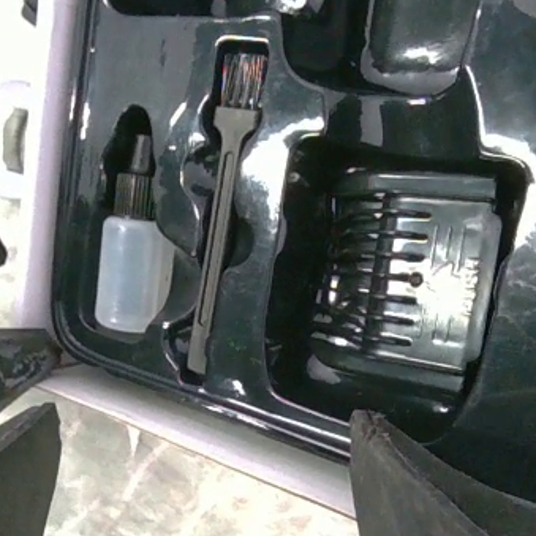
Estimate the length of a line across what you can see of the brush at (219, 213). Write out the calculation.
True span ≈ 8.1 cm
Edge pixels: (192, 370), (248, 53)
Span in pixels = sqrt((248 - 192)^2 + (370 - 53)^2) = 322 px
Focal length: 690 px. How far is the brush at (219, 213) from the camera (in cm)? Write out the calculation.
Depth = focal length * true span / span in pixels = 690 * 8.1 / 322 = 17.4 cm
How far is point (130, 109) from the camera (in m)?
0.184
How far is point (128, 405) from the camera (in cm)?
19.4
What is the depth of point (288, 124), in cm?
15.9
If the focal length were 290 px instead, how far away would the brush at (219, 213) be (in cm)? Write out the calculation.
Depth = focal length * true span / span in pixels = 290 * 8.1 / 322 = 7.3 cm
